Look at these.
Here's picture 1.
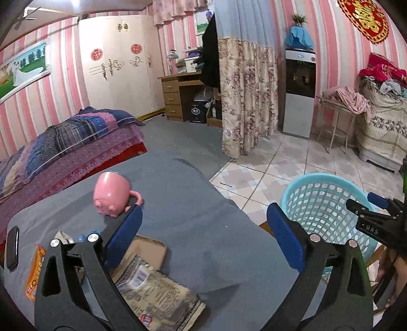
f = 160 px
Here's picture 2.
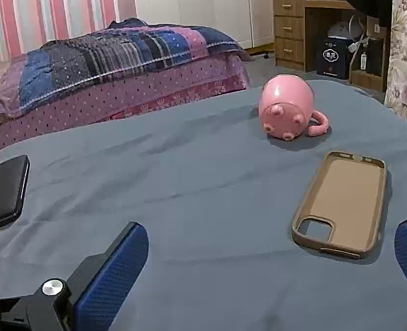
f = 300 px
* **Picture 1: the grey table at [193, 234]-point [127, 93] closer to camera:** The grey table at [193, 234].
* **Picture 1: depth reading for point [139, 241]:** 8.7 in.
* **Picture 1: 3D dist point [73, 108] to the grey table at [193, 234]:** 123.1 in.
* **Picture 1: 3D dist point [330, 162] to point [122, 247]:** 64.4 in.
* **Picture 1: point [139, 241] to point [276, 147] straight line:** 58.8 in.
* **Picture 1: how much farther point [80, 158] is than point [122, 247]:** 31.4 in.
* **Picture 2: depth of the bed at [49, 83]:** 41.7 in.
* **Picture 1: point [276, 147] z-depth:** 56.5 in.
